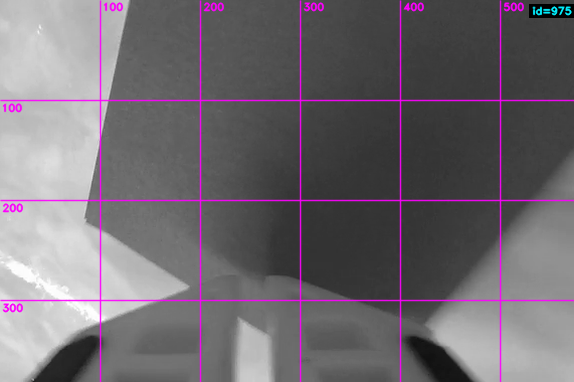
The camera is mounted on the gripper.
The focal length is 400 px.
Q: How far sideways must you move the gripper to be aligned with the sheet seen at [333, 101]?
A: right 1.6 cm
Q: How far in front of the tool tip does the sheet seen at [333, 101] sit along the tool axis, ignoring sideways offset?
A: ~1.0 cm
